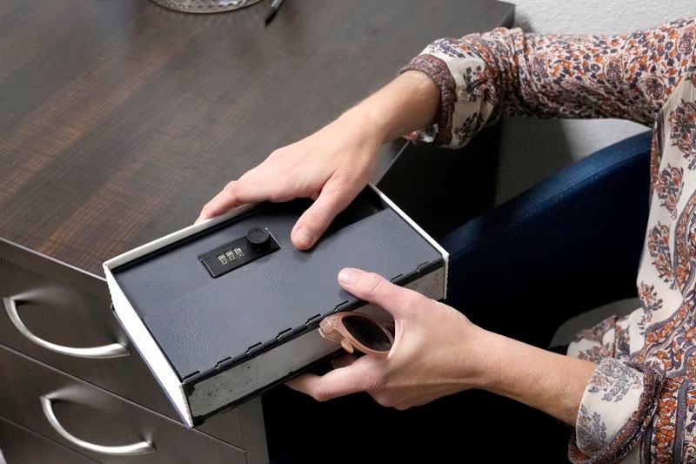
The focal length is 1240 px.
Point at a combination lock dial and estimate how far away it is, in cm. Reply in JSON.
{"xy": [239, 252], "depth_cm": 101.7}
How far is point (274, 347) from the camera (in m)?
0.950
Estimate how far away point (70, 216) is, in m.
1.136
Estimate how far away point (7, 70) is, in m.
1.305
